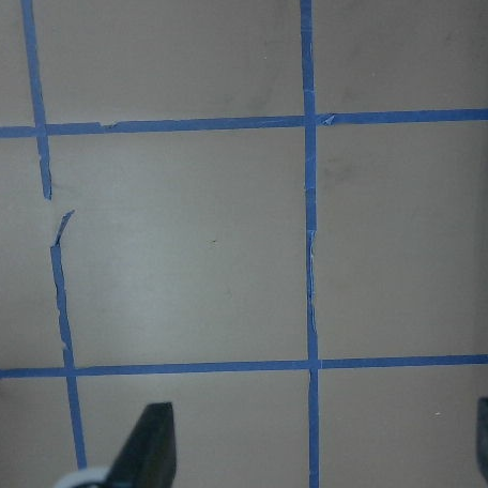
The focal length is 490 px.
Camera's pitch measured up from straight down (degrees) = 15
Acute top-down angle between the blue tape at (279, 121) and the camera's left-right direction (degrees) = 3
